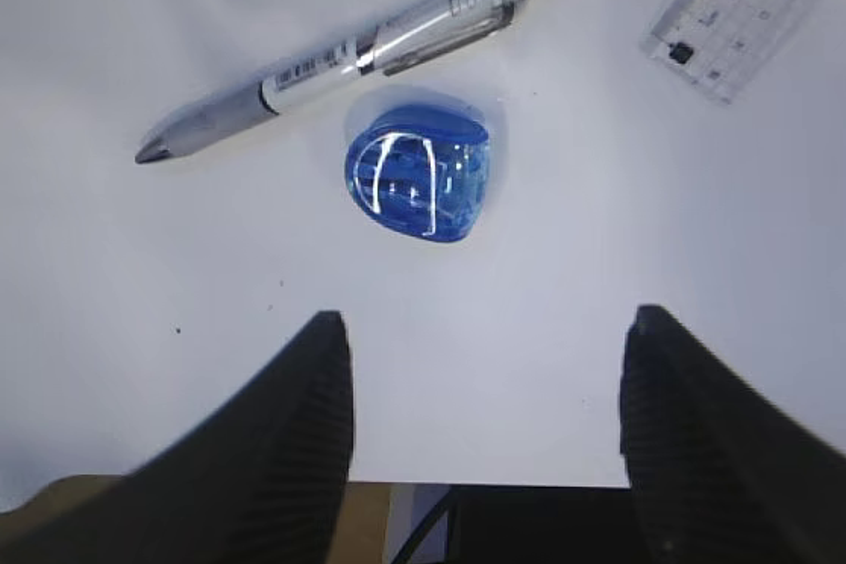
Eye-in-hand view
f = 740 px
Is the separation between the sharpener and the tool tip below 0.05 m? Return JSON.
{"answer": false}
